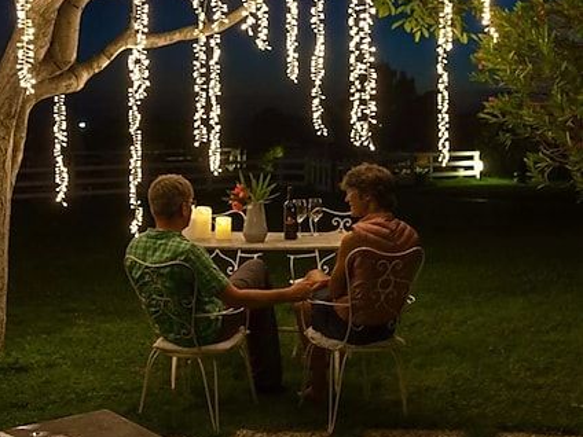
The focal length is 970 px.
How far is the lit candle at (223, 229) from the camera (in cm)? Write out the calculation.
Edge pixels: (223, 215), (223, 240)
Physical size ≈ 14.0 cm
Size in pixels = 240 − 215 = 25 px
Depth = focal length × physical size / size in pixels = 970 × 14.0 / 25 = 543.2 cm
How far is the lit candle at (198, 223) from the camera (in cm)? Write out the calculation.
Edge pixels: (198, 205), (198, 241)
Physical size ≈ 20.6 cm
Size in pixels = 241 − 205 = 36 px
Depth = focal length × physical size / size in pixels = 970 × 20.6 / 36 = 555.1 cm
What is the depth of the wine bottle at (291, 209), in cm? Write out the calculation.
Edge pixels: (290, 186), (290, 240)
Physical size ≈ 30.8 cm
Size in pixels = 240 − 186 = 54 px
Depth = focal length × physical size / size in pixels = 970 × 30.8 / 54 = 553.3 cm
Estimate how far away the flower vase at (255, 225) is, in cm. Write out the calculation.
Edge pixels: (255, 202), (255, 243)
Physical size ≈ 23.1 cm
Size in pixels = 243 − 202 = 41 px
Depth = focal length × physical size / size in pixels = 970 × 23.1 / 41 = 546.5 cm
